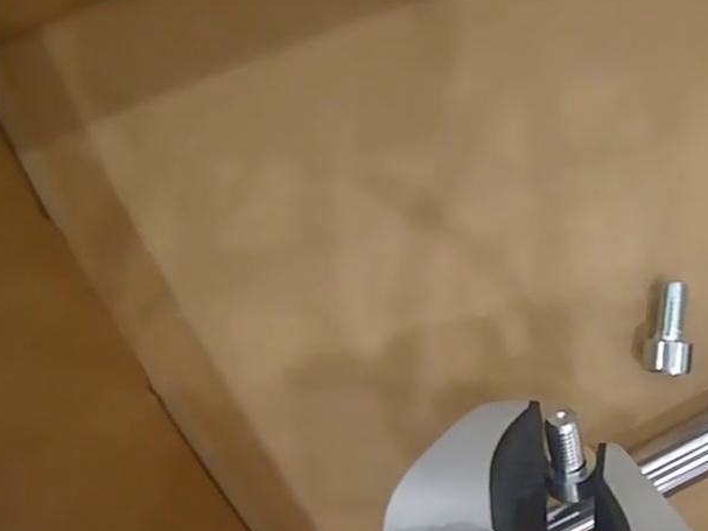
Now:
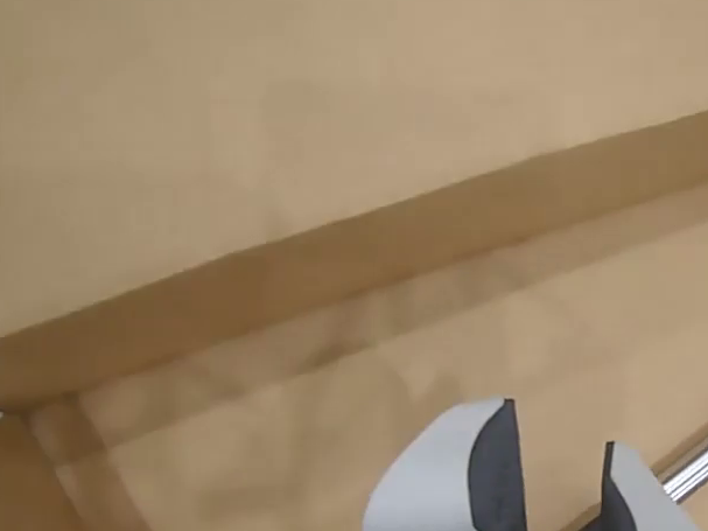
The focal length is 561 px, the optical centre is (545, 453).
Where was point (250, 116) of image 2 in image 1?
out of view
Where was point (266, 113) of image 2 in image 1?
out of view
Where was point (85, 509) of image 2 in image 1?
[66, 223]
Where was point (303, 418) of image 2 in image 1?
[378, 103]
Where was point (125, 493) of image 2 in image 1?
[116, 202]
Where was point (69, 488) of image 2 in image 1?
[41, 187]
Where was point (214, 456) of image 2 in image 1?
[239, 156]
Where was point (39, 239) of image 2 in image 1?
out of view
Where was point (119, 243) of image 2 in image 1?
out of view
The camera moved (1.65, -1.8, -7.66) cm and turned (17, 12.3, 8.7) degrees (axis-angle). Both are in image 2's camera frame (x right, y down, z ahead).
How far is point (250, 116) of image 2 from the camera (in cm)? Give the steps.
Same point in image 1: out of view, so can't triangulate
Depth ≈ 13.0 cm
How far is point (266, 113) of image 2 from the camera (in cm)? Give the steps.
Same point in image 1: out of view, so can't triangulate
Depth ≈ 13.1 cm
